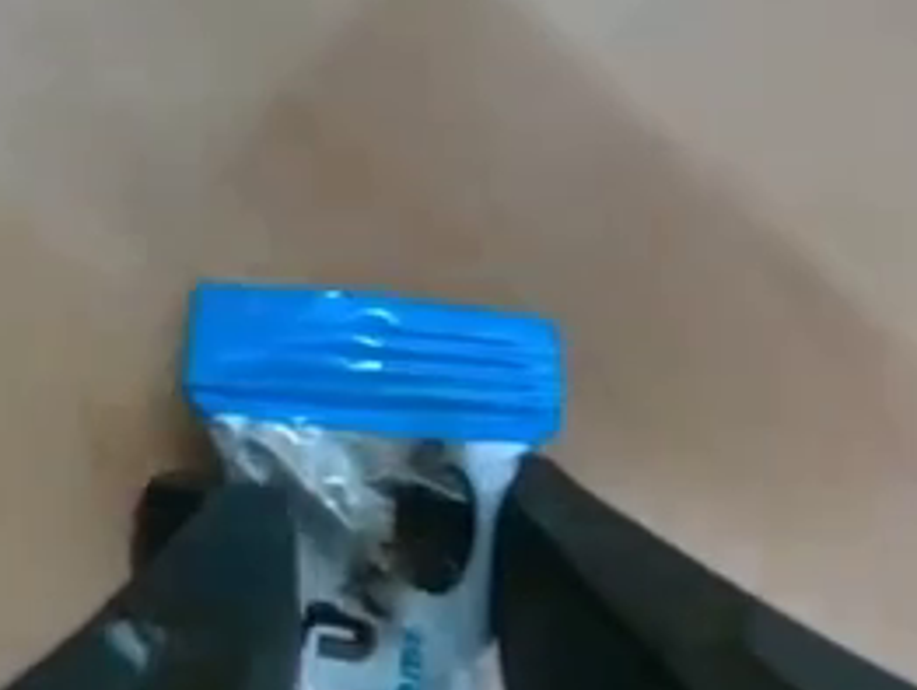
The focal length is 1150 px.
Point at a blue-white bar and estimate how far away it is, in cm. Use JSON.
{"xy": [369, 422], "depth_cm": 9.7}
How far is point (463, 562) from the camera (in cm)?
9.9
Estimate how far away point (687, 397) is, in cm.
10.9
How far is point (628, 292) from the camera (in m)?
0.106
